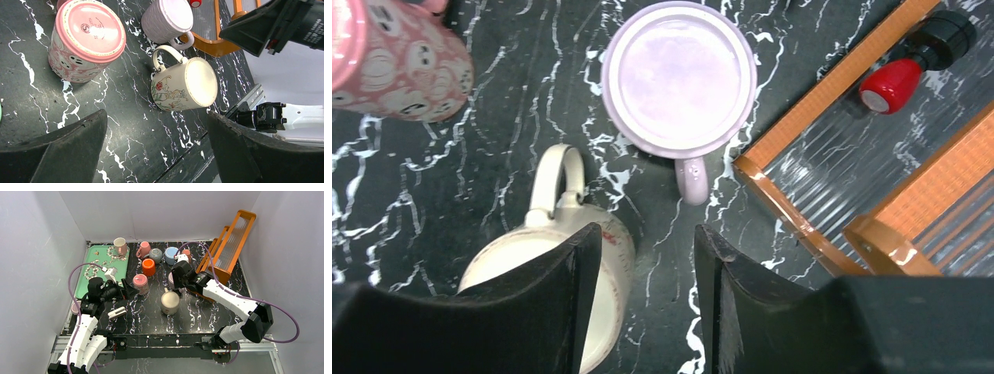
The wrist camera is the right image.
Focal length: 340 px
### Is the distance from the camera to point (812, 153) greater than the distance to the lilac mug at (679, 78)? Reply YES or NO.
YES

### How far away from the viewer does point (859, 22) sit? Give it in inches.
11.8 inches

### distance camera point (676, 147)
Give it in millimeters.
223 millimeters

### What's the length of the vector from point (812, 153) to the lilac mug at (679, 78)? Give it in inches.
6.2 inches

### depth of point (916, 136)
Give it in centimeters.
30.6 centimeters

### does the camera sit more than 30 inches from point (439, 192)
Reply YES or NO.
NO

